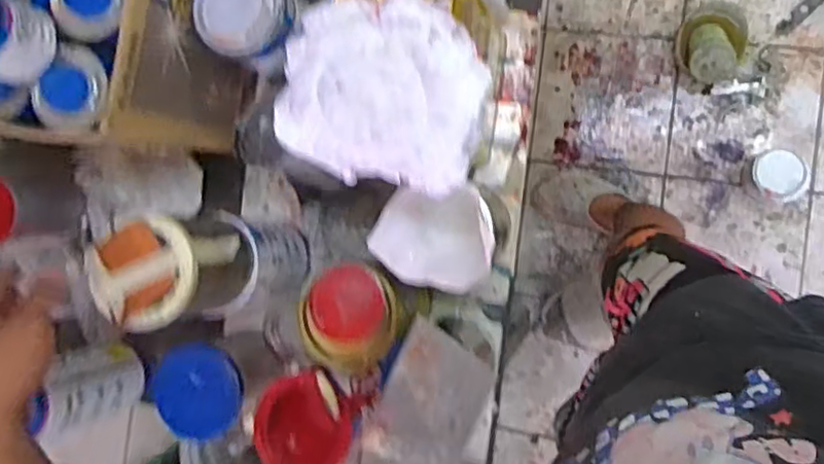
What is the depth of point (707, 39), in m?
1.270
